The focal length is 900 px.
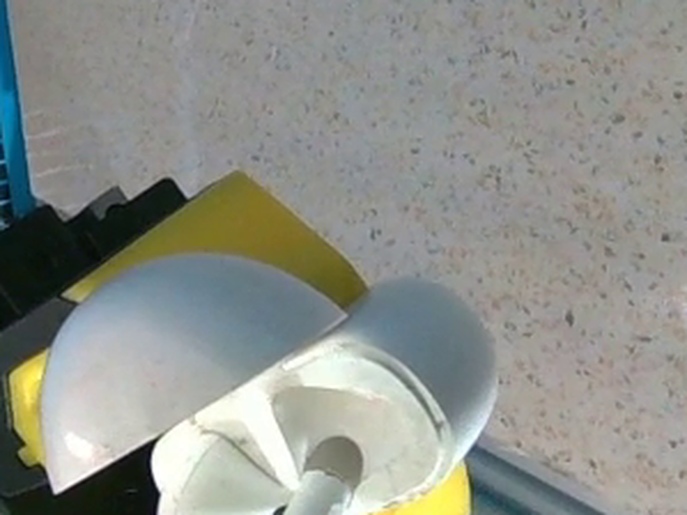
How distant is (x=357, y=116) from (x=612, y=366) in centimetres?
14.5

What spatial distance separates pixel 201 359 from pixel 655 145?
232mm

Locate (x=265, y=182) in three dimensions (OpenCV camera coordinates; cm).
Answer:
(-4.0, -3.7, 45.1)

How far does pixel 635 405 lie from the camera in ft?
1.040

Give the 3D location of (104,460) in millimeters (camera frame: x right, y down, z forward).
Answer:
(-26, 22, 95)

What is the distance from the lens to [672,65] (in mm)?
279

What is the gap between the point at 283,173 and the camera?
17.22 inches

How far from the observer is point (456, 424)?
0.318 feet

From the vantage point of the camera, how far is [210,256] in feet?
0.315

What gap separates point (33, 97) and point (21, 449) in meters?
0.567

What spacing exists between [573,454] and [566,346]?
42 millimetres

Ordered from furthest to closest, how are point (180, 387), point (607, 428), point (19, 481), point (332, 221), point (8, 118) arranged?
point (8, 118) > point (332, 221) > point (607, 428) > point (19, 481) > point (180, 387)

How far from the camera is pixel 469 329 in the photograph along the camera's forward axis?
0.103 m

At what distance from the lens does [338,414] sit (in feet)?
0.330

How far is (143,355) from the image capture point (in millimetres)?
91

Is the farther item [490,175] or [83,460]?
[490,175]

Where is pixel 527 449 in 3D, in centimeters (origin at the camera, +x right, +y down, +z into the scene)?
(7.0, 7.4, 35.9)

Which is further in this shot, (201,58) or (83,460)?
(201,58)

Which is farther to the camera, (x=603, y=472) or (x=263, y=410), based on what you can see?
(x=603, y=472)

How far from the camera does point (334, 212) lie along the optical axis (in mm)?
415

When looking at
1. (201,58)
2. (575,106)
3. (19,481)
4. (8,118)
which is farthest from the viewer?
(8,118)

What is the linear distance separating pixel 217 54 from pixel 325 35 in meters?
0.087

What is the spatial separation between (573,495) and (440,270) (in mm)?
99
